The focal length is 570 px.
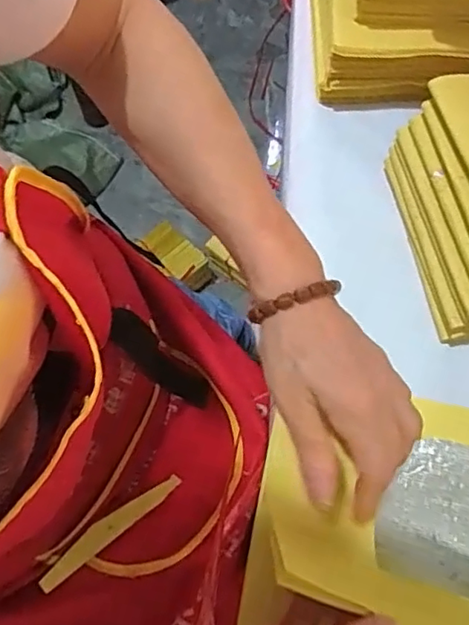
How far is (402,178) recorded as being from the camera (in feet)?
1.409

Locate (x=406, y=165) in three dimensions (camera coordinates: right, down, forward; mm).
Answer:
(135, -114, 423)

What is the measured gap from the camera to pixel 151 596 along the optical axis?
1.435 ft

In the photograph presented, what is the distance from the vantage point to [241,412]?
1.705 ft

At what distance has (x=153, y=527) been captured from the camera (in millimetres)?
459

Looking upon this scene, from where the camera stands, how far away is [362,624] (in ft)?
0.855

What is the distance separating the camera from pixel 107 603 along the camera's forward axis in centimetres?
43.5

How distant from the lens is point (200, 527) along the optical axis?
462mm

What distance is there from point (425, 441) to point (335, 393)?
10.3cm

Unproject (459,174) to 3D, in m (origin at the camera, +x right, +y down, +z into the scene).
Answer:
(0.153, -0.093, 0.366)

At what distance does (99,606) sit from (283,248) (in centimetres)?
30.8

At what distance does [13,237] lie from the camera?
21.0cm

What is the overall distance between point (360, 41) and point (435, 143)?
11.0 centimetres

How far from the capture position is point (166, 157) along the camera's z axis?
0.329 metres

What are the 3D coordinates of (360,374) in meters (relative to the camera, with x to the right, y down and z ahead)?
(0.068, 0.033, 0.298)

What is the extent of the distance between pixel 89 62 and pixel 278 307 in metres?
0.178
